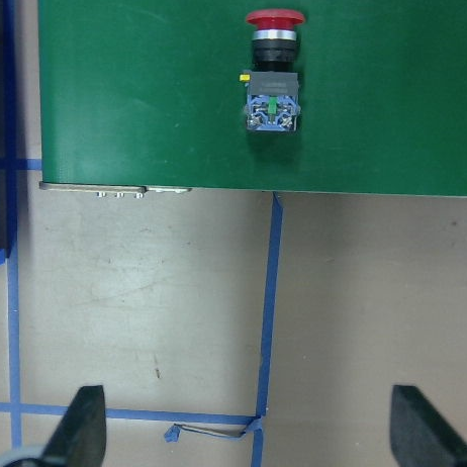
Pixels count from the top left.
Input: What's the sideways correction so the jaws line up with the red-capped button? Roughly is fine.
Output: Right by 20 millimeters.
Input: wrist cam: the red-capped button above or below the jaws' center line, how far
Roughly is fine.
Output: Up by 180 millimeters.
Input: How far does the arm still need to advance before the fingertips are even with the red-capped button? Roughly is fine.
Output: ~179 millimeters.
